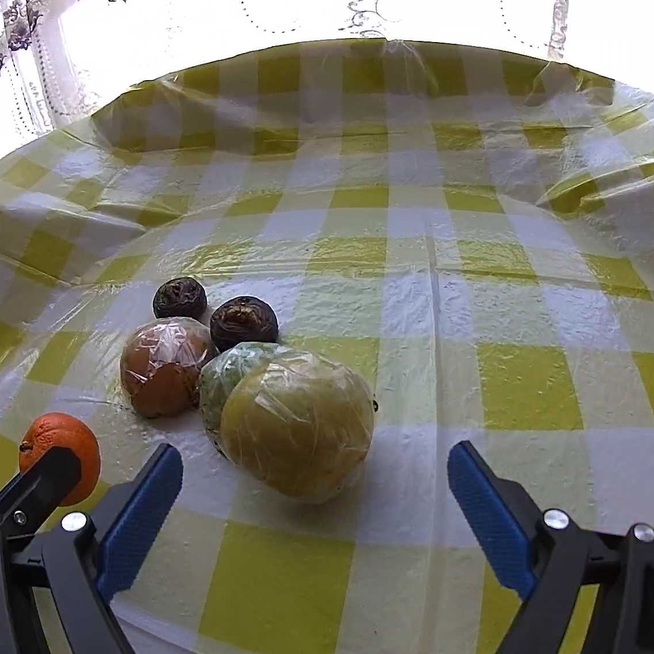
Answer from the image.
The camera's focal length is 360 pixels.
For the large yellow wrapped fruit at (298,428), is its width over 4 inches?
No
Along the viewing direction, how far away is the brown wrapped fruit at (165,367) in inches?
Approximately 6.8 inches.
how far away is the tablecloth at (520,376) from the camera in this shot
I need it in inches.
Depth: 6.5 inches.
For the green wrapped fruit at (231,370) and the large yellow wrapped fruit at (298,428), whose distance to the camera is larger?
I'd go with the green wrapped fruit.
